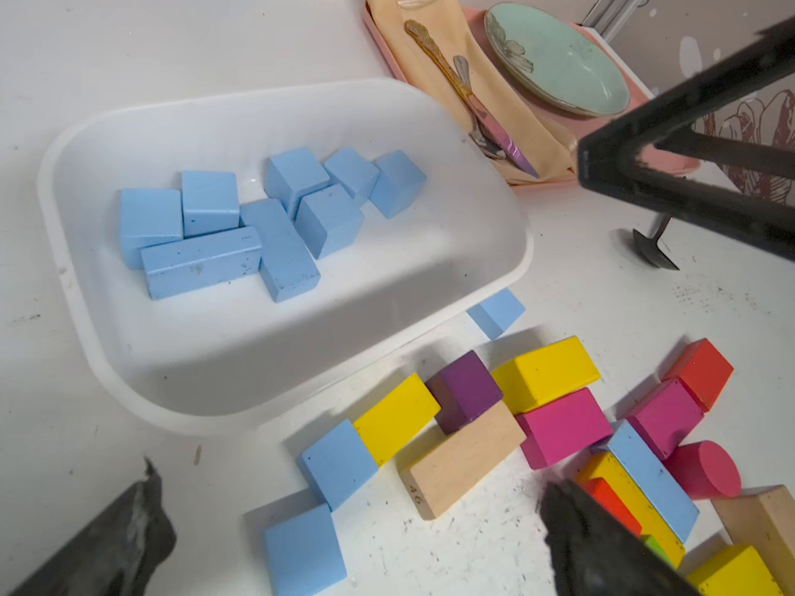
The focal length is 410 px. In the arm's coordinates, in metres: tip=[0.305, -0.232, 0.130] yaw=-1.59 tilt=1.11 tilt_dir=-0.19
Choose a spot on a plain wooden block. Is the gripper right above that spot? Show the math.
Plain wooden block: pixel (439, 478)
Where the gripper would land: (275, 534)
Offset right in the image ~ 0.082 m
Offset up in the image ~ 0.025 m
Image right, in the arm's axes = (cos(yaw), sin(yaw)) = (cos(-1.59), sin(-1.59)) = (-0.019, -1.000)
Image up, in the arm's axes = (-sin(yaw), cos(yaw)) = (1.000, -0.019)
Move = offset right * image right + offset up * image up = 0.082 * (-0.019, -1.000) + 0.025 * (1.000, -0.019) = (0.023, -0.082) m
Target = tip + move = (0.305, -0.232) + (0.023, -0.082) = (0.328, -0.314) m
Length of the move = sqrt(0.023**2 + (-0.082)**2) = 0.085 m
Lined up (within 0.02 m)? 0.085 >= 0.02, so no
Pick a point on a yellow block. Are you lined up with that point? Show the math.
Yellow block: pixel (403, 413)
Where the gripper would land: (275, 534)
Offset right in the image ~ 0.064 m
Offset up in the image ~ 0.054 m
Image right, in the arm's axes = (cos(yaw), sin(yaw)) = (cos(-1.59), sin(-1.59)) = (-0.019, -1.000)
Image up, in the arm's axes = (-sin(yaw), cos(yaw)) = (1.000, -0.019)
Move = offset right * image right + offset up * image up = 0.064 * (-0.019, -1.000) + 0.054 * (1.000, -0.019) = (0.053, -0.065) m
Target = tip + move = (0.305, -0.232) + (0.053, -0.065) = (0.358, -0.297) m
Length of the move = sqrt(0.053**2 + (-0.065)**2) = 0.084 m
Lined up (within 0.02 m)? 0.084 >= 0.02, so no
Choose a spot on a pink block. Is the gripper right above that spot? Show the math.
Pink block: pixel (565, 425)
Where the gripper would land: (275, 534)
Offset right in the image ~ 0.170 m
Offset up in the image ~ 0.055 m
Image right, in the arm's axes = (cos(yaw), sin(yaw)) = (cos(-1.59), sin(-1.59)) = (-0.019, -1.000)
Image up, in the arm's axes = (-sin(yaw), cos(yaw)) = (1.000, -0.019)
Move = offset right * image right + offset up * image up = 0.170 * (-0.019, -1.000) + 0.055 * (1.000, -0.019) = (0.052, -0.171) m
Target = tip + move = (0.305, -0.232) + (0.052, -0.171) = (0.357, -0.403) m
Length of the move = sqrt(0.052**2 + (-0.171)**2) = 0.179 m
Lined up (within 0.02 m)? 0.179 >= 0.02, so no
